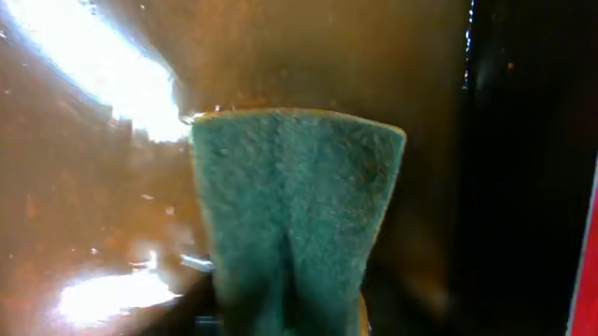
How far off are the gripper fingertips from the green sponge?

The green sponge is 1.5 inches away.

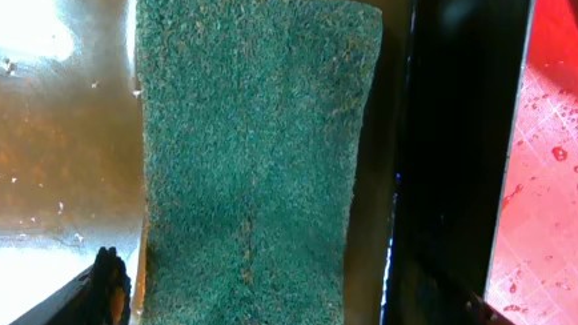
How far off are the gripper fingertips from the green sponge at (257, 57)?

The green sponge is 1.9 inches away.

